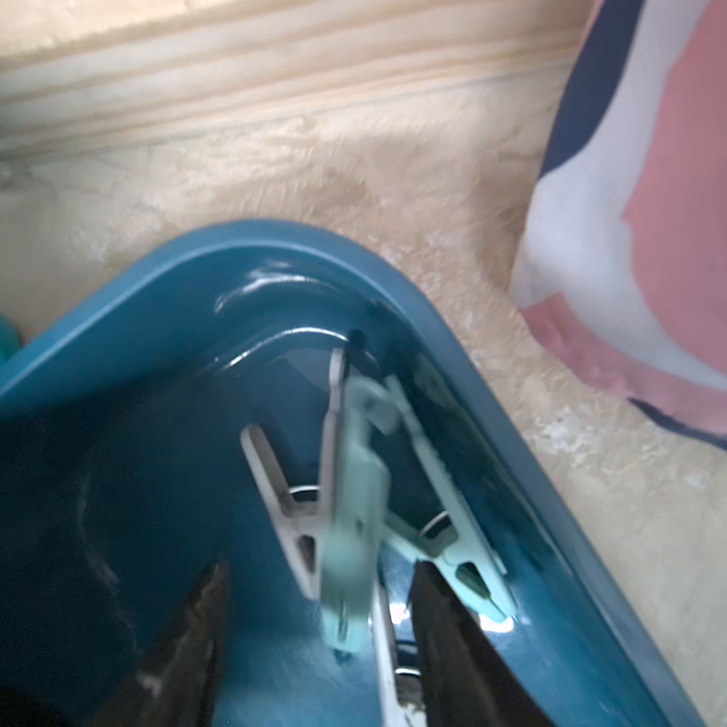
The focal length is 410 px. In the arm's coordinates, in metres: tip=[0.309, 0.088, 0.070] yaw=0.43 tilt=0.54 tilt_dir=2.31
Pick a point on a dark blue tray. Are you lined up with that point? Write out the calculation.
Dark blue tray: pixel (187, 265)
Spot straight below the gripper: (350, 516)
Gap right in the picture ≈ -0.029 m
Gap up in the picture ≈ 0.071 m
Picture right, in the arm's axes = (cos(yaw), sin(yaw)) = (cos(0.43), sin(0.43)) = (0.909, 0.417)
Picture up, in the arm's axes = (-sin(yaw), cos(yaw)) = (-0.417, 0.909)
Move = gap right * picture right + gap up * picture up = -0.029 * (0.909, 0.417) + 0.071 * (-0.417, 0.909) = (-0.056, 0.052) m
New position = tip + move = (0.309, 0.088) + (-0.056, 0.052) = (0.253, 0.140) m
Distance to move = sqrt((-0.056)^2 + 0.052^2) = 0.076 m
Lined up (within 0.02 m)? 0.076 >= 0.02, so no
